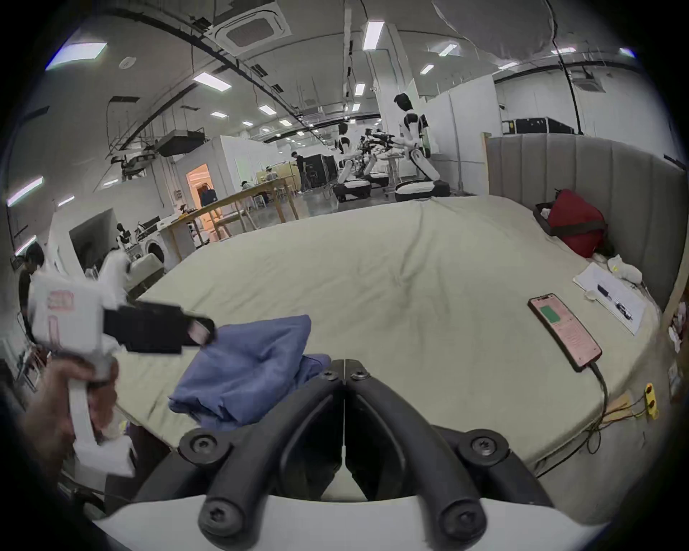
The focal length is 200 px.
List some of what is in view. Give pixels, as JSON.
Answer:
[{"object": "shirt", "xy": [245, 358]}]

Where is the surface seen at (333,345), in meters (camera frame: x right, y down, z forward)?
(-0.016, 0.107, 0.299)

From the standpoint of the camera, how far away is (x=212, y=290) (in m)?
0.561

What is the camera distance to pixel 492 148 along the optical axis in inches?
29.99

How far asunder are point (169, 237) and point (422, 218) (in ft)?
9.436

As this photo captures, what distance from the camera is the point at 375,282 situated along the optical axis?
42.2 cm

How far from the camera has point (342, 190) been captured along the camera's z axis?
356.9 cm

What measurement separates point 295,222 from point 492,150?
1.185m

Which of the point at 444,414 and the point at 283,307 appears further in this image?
the point at 283,307

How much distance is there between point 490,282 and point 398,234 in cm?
34.9

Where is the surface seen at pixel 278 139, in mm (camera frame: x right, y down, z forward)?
(-2614, -5367, 6600)

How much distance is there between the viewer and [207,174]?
5650 mm

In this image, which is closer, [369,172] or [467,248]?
[467,248]

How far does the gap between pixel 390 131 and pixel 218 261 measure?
224.77 inches

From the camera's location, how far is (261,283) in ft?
1.728

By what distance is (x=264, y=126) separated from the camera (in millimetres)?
6164

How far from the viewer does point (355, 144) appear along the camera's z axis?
11.084 feet

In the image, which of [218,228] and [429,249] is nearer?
[429,249]
